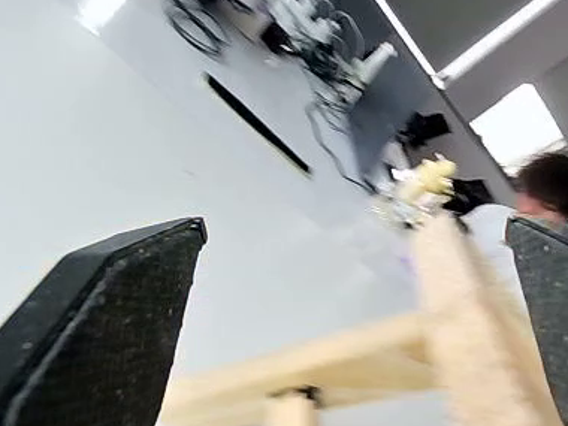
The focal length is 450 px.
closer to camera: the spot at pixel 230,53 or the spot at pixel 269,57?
the spot at pixel 230,53

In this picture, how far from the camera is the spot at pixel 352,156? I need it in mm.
975 millimeters

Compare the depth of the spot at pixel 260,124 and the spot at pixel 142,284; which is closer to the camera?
the spot at pixel 142,284

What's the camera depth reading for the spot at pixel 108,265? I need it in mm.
72 millimeters

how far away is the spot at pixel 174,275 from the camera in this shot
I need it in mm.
92 millimeters

